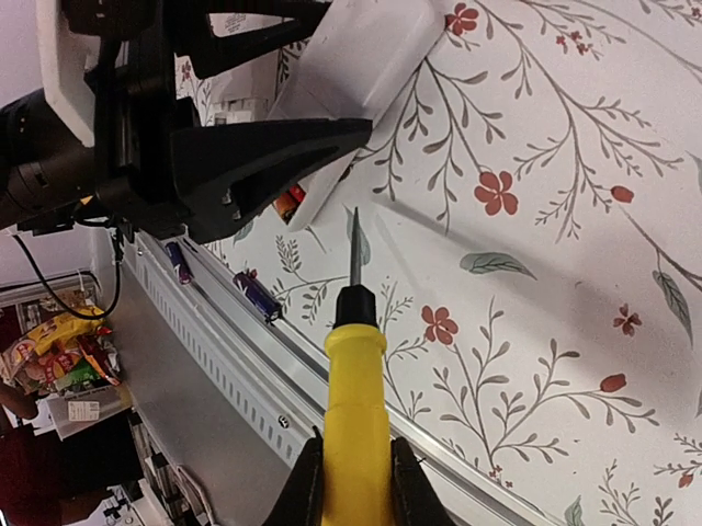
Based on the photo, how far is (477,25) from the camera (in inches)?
4.84

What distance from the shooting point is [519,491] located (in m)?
0.145

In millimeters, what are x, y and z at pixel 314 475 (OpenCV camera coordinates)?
(-8, 46, 71)

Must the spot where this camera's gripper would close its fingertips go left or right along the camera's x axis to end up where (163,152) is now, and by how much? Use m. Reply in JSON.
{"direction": "left", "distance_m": 0.072}

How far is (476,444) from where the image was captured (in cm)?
15.8

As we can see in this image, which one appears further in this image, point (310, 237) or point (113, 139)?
point (310, 237)

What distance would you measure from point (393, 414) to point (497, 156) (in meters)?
0.139

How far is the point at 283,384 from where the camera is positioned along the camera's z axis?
249 millimetres

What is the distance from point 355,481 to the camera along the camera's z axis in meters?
0.071

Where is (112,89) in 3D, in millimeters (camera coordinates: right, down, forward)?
(-86, -62, 106)

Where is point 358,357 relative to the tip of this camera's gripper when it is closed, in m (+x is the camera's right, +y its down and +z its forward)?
(0.000, -0.026, 0.005)

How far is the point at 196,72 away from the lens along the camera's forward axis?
0.170m

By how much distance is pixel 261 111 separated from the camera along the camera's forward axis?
8.22 inches

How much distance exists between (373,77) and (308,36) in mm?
54

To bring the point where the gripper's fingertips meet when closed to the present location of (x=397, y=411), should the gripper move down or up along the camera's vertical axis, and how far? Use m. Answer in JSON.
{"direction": "down", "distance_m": 0.027}

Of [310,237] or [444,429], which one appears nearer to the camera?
[444,429]

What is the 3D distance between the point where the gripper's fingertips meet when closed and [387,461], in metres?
0.018

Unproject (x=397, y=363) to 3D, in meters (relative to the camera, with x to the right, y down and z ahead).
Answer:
(0.022, 0.051, 0.181)

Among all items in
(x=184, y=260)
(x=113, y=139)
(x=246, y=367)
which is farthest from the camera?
(x=184, y=260)

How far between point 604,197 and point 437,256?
73 mm

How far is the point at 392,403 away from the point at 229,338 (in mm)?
155

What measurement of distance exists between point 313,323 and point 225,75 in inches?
6.92

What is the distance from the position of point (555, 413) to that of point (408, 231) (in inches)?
4.00

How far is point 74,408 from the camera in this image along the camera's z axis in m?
0.548

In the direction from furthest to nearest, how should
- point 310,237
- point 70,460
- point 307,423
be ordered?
point 70,460, point 307,423, point 310,237

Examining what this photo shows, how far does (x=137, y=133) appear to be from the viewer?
0.112 m
